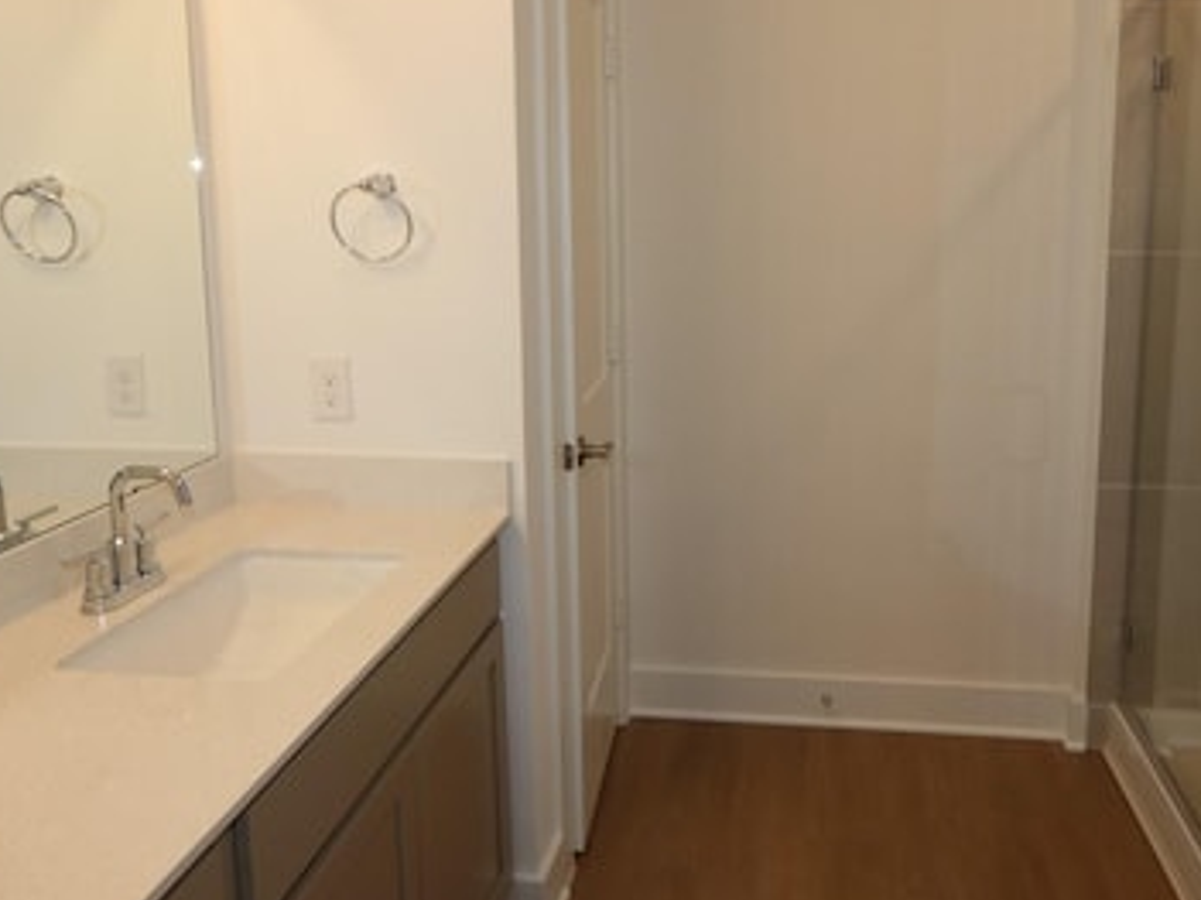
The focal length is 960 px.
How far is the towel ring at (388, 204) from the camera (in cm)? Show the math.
Edge pixels: (350, 181), (394, 263)
True size: about 17.7 cm
Apparent size = sqrt((394 - 350)^2 + (263 - 181)^2) = 93 px
Depth = focal length * true size / apparent size = 960 * 17.7 / 93 = 182.7 cm
